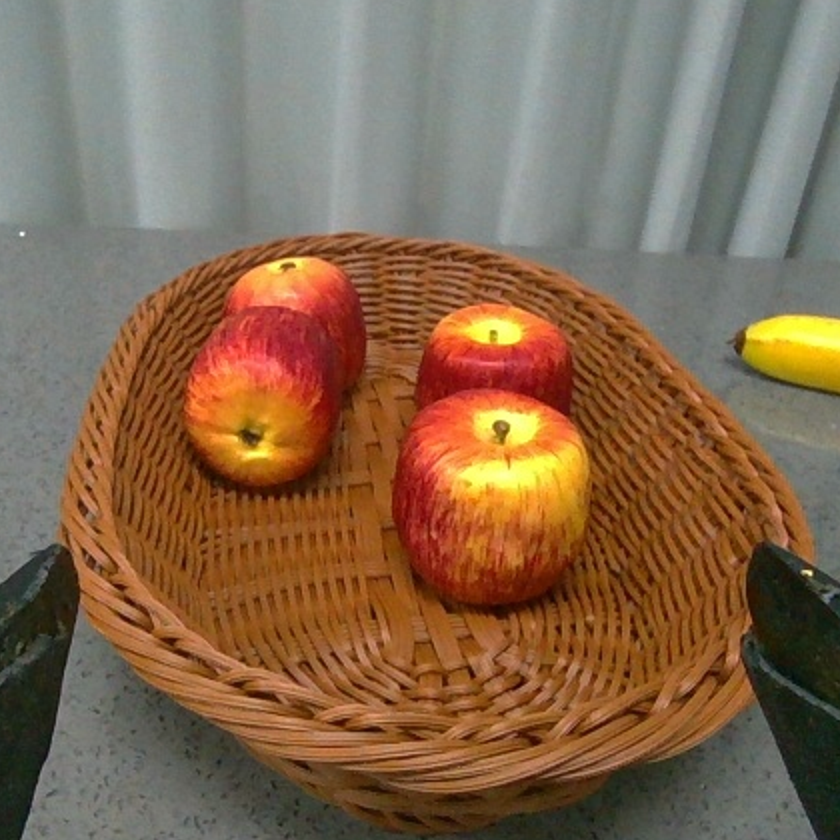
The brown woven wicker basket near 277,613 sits 184 mm from the gripper's fingertips.
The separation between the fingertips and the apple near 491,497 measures 157 mm.
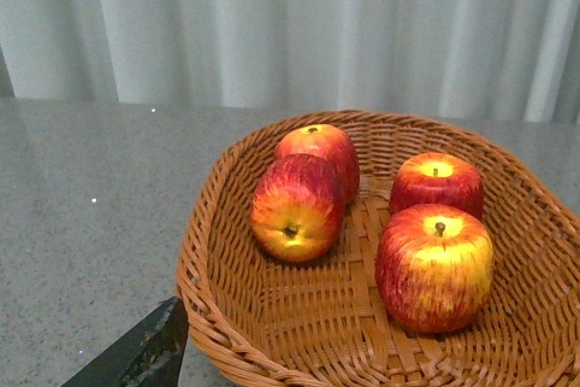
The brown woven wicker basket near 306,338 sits 186 mm from the gripper's fingertips.
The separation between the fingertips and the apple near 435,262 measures 159 mm.
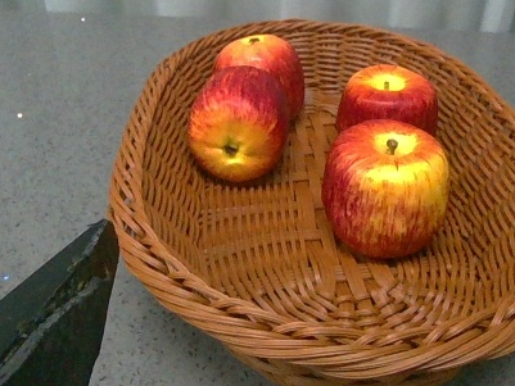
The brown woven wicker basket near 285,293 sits 171 mm from the gripper's fingertips.
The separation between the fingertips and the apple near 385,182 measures 156 mm.
